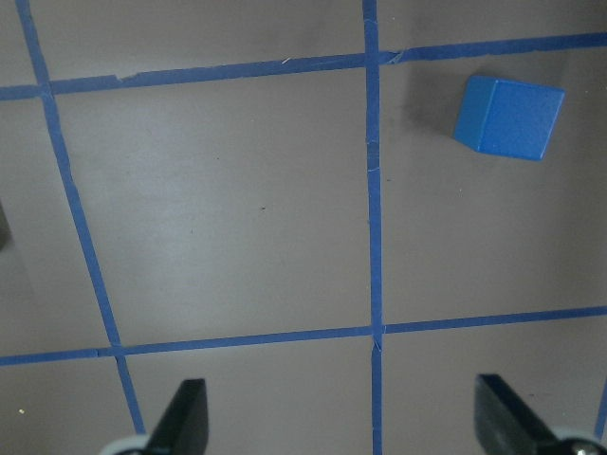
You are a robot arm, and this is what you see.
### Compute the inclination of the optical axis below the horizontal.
68°

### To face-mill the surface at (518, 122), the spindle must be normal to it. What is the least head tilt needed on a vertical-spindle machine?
2°

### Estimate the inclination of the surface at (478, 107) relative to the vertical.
0°

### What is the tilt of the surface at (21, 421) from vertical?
90°

